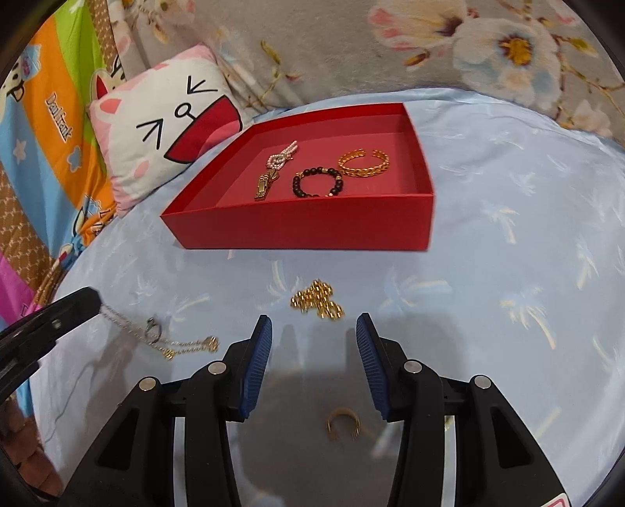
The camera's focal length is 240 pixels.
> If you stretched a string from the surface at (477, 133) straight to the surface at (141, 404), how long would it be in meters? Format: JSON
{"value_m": 0.409}
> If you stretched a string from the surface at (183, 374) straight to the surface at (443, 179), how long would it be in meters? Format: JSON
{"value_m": 0.291}
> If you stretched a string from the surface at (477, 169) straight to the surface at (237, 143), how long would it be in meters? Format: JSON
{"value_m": 0.320}
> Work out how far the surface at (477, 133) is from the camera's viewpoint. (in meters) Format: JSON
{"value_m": 0.245}
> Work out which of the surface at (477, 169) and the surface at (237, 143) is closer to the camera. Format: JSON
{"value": "surface at (477, 169)"}
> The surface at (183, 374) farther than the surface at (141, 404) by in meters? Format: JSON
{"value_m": 0.090}
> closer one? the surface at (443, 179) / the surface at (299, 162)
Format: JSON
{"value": "surface at (443, 179)"}
